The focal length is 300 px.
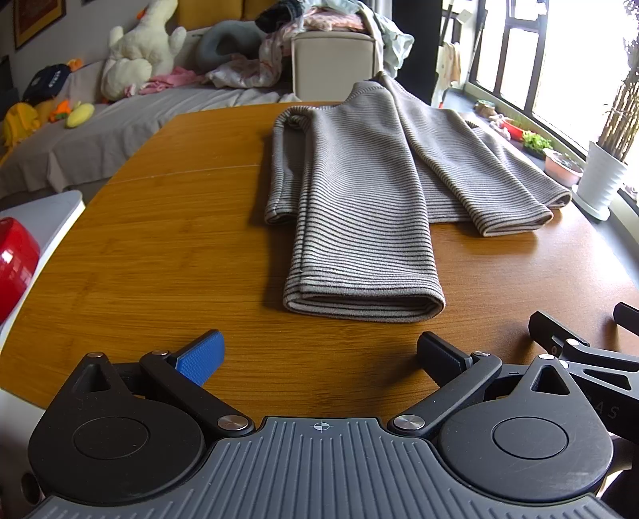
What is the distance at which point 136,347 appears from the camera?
0.15 meters

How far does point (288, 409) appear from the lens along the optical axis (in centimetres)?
13.0

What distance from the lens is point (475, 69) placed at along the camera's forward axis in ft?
9.60

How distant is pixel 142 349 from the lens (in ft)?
0.48

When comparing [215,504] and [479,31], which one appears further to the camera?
[479,31]

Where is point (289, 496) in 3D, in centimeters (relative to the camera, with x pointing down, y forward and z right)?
(4.0, 4.0, -0.5)

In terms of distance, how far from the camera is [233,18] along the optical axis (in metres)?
1.09

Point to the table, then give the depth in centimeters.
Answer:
[159, 248], 20.9 centimeters

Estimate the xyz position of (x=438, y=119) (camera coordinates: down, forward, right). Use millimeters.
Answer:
(-207, 370, 170)

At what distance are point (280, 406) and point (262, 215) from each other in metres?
0.15

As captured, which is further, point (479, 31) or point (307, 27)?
point (479, 31)

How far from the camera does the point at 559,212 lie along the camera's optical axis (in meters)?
0.26

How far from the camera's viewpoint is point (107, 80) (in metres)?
1.04

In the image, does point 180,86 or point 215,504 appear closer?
point 215,504

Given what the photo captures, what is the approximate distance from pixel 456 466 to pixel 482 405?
0.02m

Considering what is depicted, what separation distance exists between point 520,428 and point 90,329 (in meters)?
0.23

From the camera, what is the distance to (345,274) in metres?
0.17

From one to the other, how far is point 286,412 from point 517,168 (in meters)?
0.37
